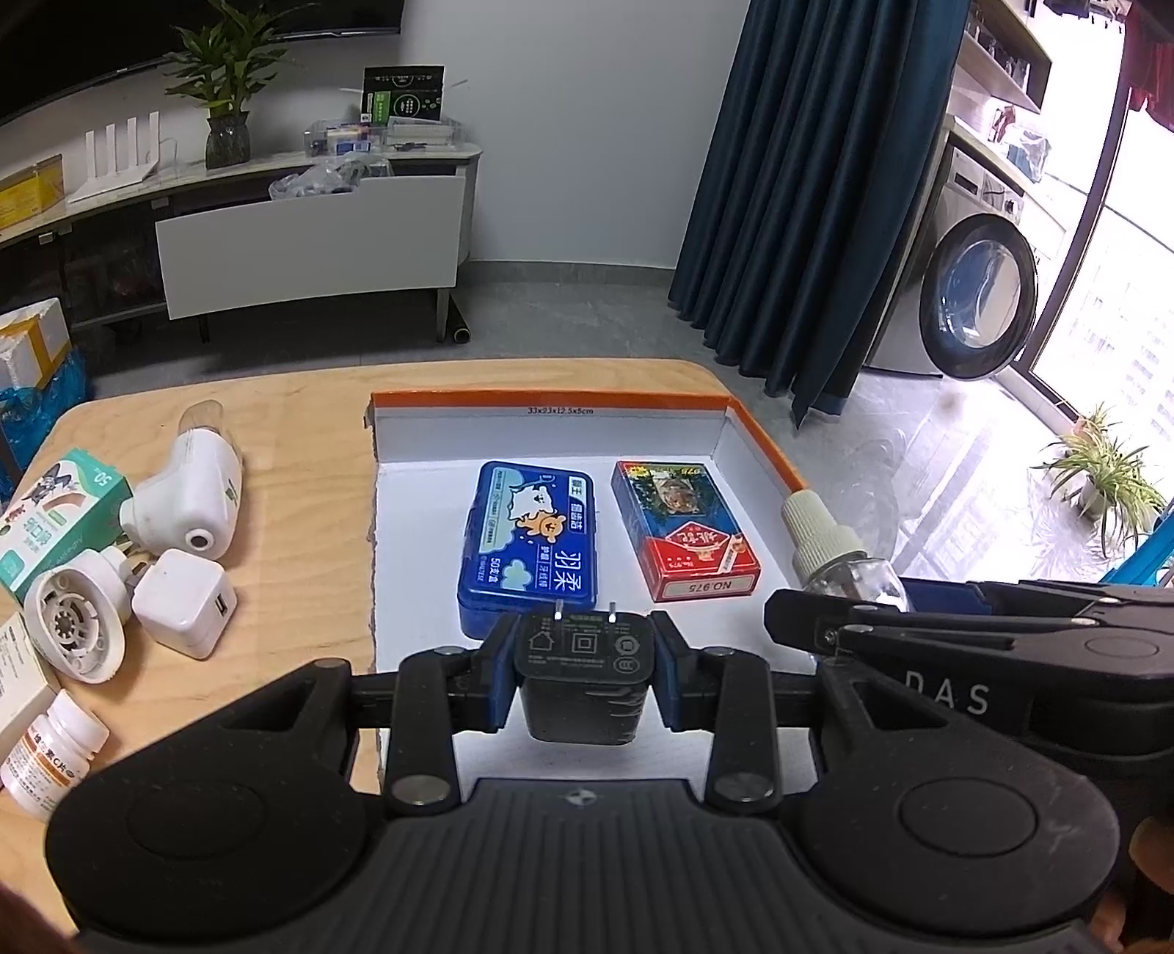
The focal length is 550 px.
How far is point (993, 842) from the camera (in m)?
0.039
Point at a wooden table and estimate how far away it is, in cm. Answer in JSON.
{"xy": [294, 441], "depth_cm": 31.8}
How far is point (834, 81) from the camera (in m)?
0.847
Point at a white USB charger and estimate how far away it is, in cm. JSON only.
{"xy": [184, 613], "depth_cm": 18.6}
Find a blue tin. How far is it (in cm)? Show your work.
Pixel: (533, 547)
Edge pixels: (464, 550), (596, 550)
Size in pixels = 596 - 464 = 132 px
True size ≈ 5.9 cm
Depth = focal length * true size / size in pixels = 550 * 5.9 / 132 = 24.6 cm
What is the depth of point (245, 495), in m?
0.276
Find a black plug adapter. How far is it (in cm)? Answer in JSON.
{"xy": [584, 676], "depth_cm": 12.4}
